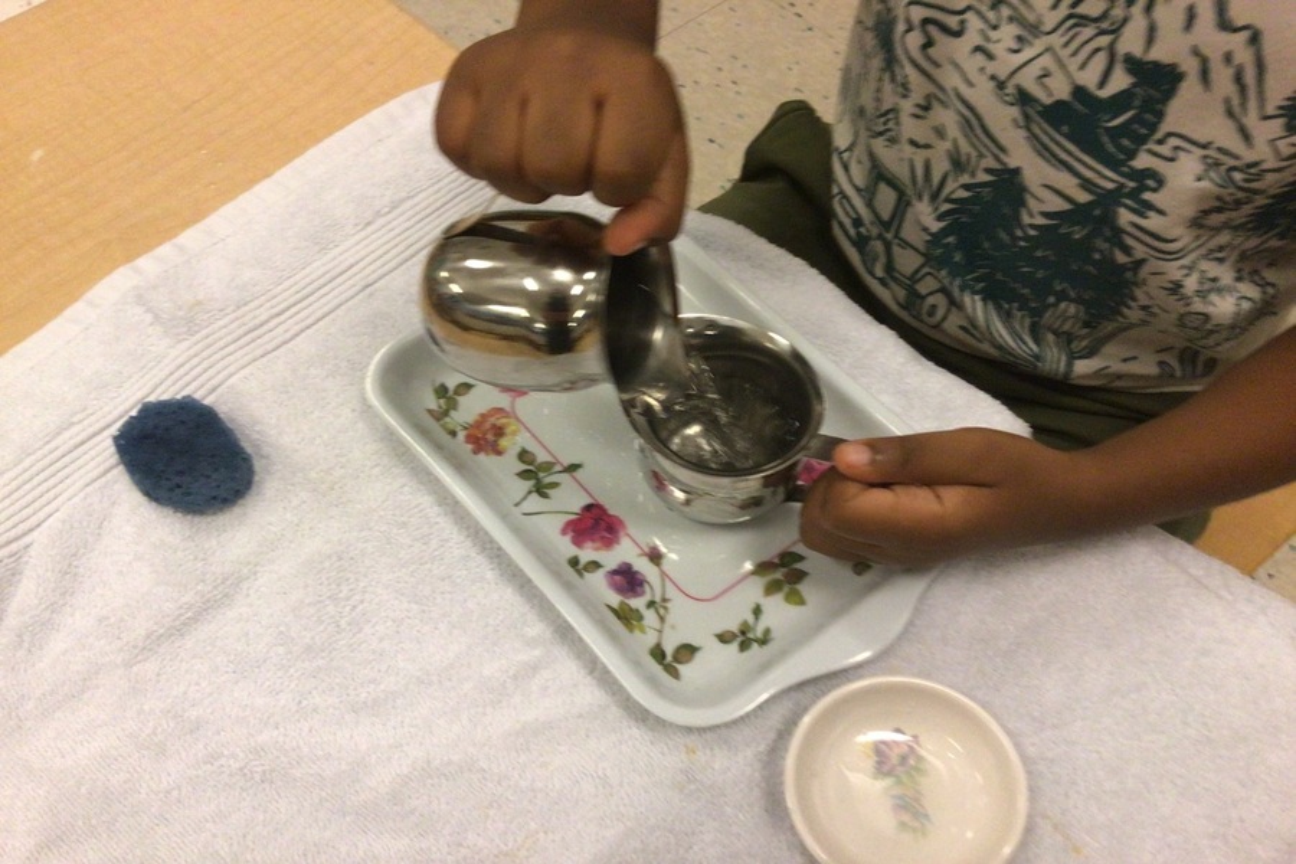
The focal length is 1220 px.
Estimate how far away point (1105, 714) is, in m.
0.400
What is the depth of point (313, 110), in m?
0.541
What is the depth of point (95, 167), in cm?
51.7
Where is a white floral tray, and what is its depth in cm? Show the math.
Location: (640, 550)
Endpoints: (376, 360), (864, 658)
Apparent span = √((864 - 376)² + (658 - 360)²) = 572 px
Physical span ≈ 20.5 cm
Depth = focal length · physical span / apparent span = 1220 · 20.5 / 572 = 43.7 cm
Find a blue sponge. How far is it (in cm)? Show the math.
Location: (185, 455)
Endpoints: (123, 424), (246, 490)
Apparent span = √((246 - 123)² + (490 - 424)²) = 140 px
Physical span ≈ 5.0 cm
Depth = focal length · physical span / apparent span = 1220 · 5.0 / 140 = 43.6 cm
